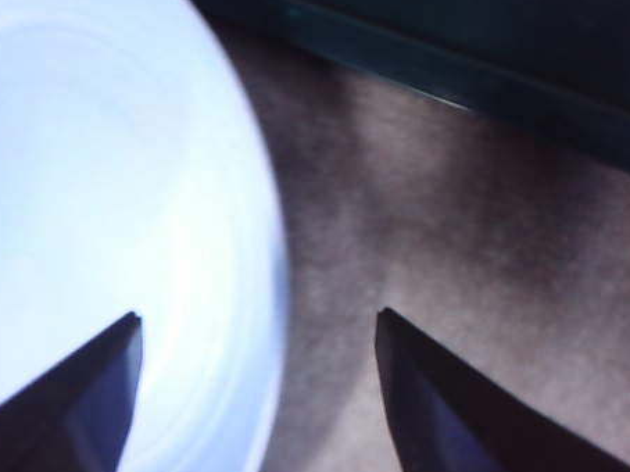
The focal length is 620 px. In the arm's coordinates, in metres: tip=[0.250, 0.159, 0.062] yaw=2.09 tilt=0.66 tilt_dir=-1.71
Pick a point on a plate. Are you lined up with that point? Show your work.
Plate: pixel (38, 164)
Going straight down, the gripper lands at: (343, 299)
Error right in the image ≈ -0.100 m
Error up in the image ≈ 0.034 m
Image right, in the arm's axes = (cos(yaw), sin(yaw)) = (cos(2.09), sin(2.09)) = (-0.496, 0.868)
Image up, in the arm's axes = (-sin(yaw), cos(yaw)) = (-0.868, -0.496)
Move = error right × image right + error up × image up = -0.100 × (-0.496, 0.868) + 0.034 × (-0.868, -0.496) = (0.020, -0.104) m
Goal = tip + move = (0.250, 0.159) + (0.020, -0.104) = (0.270, 0.055) m
Length of the move = √(0.020² + (-0.104)²) = 0.106 m
Lined up (within 0.02 m)? 0.106 ≥ 0.02, so no
